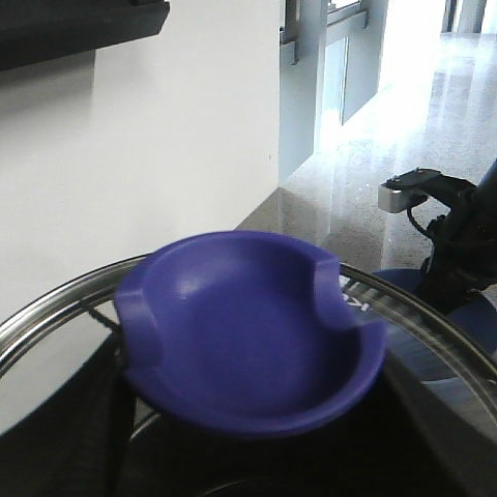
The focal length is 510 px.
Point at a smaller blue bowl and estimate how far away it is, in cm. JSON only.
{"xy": [247, 346], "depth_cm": 10.9}
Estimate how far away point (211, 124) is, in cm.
62.2
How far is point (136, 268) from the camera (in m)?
0.116
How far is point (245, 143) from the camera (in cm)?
72.1
